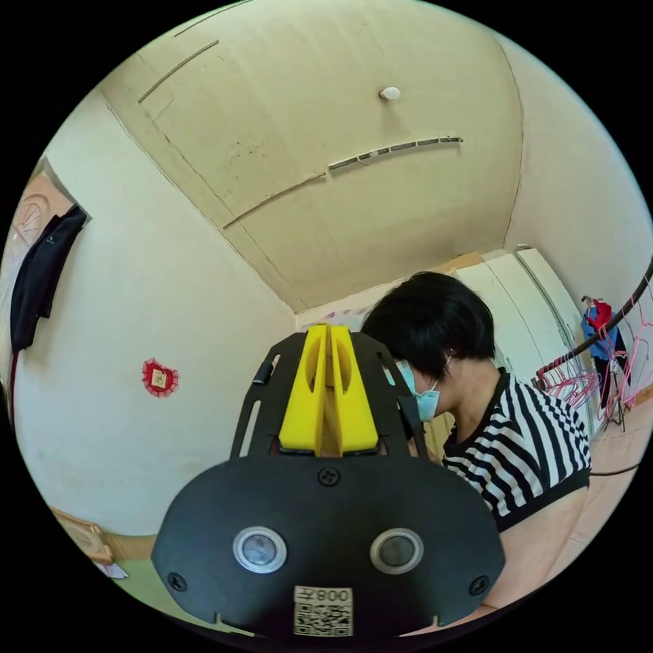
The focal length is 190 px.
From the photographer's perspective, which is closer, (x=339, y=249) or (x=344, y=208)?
(x=344, y=208)

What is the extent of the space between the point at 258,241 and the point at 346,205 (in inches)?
43.73

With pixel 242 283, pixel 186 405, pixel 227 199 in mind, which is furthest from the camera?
pixel 242 283

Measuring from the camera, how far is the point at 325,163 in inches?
55.02

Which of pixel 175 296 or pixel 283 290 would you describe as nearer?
pixel 175 296

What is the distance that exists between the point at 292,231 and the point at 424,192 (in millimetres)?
1555

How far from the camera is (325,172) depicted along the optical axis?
1.473 meters

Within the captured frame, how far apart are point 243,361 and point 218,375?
37.2 cm

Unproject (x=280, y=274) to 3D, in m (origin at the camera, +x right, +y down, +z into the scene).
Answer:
(-0.699, -0.781, 2.553)

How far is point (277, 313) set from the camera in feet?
9.022

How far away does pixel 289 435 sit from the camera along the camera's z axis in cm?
6.2

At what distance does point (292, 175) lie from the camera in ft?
4.861

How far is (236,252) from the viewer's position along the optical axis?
2.155 metres

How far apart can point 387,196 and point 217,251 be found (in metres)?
1.961

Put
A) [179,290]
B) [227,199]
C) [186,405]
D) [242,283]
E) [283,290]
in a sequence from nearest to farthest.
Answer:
[186,405]
[179,290]
[227,199]
[242,283]
[283,290]

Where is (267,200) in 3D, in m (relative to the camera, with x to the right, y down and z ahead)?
(-0.660, -1.363, 1.670)

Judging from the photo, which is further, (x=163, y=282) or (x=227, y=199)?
(x=227, y=199)

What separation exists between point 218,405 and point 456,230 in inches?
129.87

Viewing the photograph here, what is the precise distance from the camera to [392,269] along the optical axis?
101.76 inches

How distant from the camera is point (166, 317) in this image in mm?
1139

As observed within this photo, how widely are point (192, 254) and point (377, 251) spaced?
2.137 metres

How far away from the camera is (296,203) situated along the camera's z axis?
173.6cm

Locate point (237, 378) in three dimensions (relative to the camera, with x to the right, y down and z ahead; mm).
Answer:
(-903, 465, 1686)
